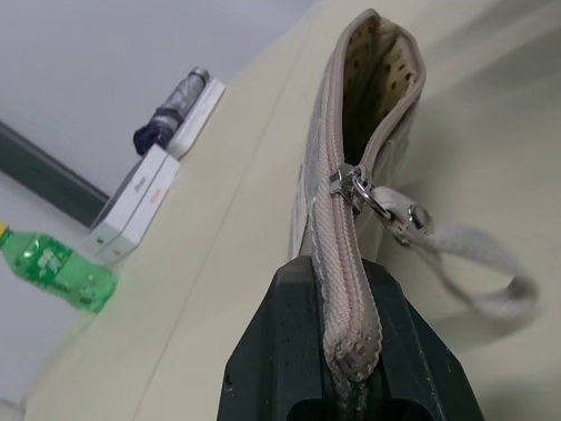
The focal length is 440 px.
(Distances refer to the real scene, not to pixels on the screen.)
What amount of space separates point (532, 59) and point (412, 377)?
20.9cm

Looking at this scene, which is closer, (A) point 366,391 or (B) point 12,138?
(A) point 366,391

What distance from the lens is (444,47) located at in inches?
11.28

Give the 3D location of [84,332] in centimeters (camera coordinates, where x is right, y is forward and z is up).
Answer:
(-24.3, 54.1, -15.3)

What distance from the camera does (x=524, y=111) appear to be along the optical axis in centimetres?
19.3

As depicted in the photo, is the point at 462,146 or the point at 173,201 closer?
the point at 462,146

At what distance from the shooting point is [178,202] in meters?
0.585

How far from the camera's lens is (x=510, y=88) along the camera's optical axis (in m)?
0.211

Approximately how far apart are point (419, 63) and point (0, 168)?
38.56 inches

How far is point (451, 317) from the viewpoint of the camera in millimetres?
151

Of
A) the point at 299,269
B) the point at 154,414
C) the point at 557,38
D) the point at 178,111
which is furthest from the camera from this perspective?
the point at 178,111

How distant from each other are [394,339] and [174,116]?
73.7 centimetres

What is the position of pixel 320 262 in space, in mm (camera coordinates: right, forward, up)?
(7, 74, -9)

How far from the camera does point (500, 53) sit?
0.235 m

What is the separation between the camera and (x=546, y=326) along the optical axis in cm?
12.7

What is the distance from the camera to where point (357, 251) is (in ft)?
0.240

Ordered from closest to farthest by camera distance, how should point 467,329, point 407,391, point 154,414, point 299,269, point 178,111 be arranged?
point 407,391, point 299,269, point 467,329, point 154,414, point 178,111

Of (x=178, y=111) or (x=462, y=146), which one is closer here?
(x=462, y=146)

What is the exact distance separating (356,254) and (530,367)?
8.7 centimetres

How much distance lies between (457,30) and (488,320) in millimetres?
217

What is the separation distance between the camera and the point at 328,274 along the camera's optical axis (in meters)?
0.070

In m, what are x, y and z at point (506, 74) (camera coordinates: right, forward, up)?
(0.113, 0.220, 0.068)

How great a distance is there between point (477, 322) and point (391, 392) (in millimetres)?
101
